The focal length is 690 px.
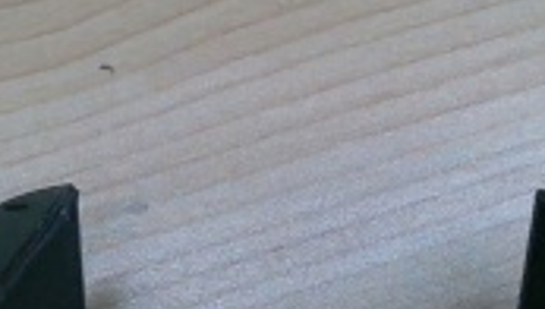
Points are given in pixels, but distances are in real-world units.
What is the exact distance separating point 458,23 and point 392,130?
0.102 feet

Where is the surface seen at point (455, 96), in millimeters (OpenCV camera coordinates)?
(35, -11, 134)

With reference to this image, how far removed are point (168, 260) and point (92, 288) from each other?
1.3 centimetres

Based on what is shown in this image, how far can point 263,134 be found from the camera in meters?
0.127

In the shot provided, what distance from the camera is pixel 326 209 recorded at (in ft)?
0.392

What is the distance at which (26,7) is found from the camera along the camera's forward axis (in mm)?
140

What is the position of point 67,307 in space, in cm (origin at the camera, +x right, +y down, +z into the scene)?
(-2.6, 1.9, 8.5)

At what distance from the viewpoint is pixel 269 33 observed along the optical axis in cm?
14.0

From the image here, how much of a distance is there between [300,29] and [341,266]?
0.169ft

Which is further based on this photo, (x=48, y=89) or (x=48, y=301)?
(x=48, y=89)

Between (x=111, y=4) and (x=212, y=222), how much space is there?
0.054 metres

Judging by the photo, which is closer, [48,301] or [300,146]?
[48,301]

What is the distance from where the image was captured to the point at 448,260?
11.6 centimetres

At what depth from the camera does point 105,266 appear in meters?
0.112

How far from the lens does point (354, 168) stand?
124 mm

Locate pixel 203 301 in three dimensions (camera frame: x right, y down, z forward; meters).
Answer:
(-0.011, 0.024, 0.110)

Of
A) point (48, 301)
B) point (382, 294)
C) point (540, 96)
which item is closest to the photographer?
point (48, 301)

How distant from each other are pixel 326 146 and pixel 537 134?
1.56 inches

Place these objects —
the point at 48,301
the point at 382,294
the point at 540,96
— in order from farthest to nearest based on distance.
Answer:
1. the point at 540,96
2. the point at 382,294
3. the point at 48,301

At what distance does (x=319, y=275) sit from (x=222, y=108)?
3.7cm

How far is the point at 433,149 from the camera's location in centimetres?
12.7

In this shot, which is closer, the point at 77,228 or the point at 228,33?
the point at 77,228

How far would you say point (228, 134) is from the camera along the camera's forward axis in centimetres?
12.7
